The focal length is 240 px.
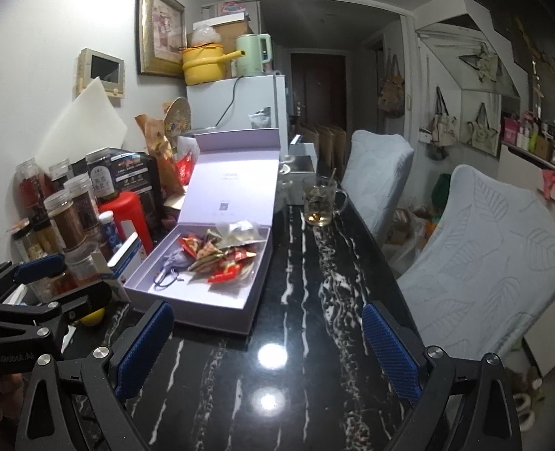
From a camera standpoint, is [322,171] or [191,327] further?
[322,171]

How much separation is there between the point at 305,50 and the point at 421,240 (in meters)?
3.393

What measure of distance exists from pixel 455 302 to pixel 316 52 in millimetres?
3997

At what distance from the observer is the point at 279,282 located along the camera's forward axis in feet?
1.373

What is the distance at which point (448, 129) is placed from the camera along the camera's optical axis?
1550 millimetres

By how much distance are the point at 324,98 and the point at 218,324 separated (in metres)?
3.947

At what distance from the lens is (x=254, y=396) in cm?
23.2

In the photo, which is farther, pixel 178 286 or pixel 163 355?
pixel 178 286

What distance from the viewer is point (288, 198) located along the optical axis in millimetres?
703

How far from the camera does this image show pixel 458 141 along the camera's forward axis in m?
1.614

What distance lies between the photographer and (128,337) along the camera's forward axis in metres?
0.072

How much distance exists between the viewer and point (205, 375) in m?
0.257

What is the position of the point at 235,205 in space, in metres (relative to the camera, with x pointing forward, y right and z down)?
(0.507, -0.090, -0.043)

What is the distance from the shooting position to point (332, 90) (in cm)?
336.7

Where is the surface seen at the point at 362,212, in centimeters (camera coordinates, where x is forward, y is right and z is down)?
(81.6, 30.6, -5.0)

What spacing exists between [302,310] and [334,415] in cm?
18.1

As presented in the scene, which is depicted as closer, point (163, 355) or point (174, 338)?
point (163, 355)

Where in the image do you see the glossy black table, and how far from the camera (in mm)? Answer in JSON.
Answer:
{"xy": [273, 354], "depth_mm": 289}
